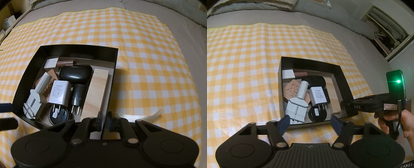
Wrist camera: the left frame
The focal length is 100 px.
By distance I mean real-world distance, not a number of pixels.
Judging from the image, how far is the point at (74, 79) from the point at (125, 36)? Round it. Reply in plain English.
Roughly 21 cm.
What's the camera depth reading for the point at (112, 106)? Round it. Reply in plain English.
I'd estimate 19 cm.
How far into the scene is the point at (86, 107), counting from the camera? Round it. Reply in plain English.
18 cm, roughly.
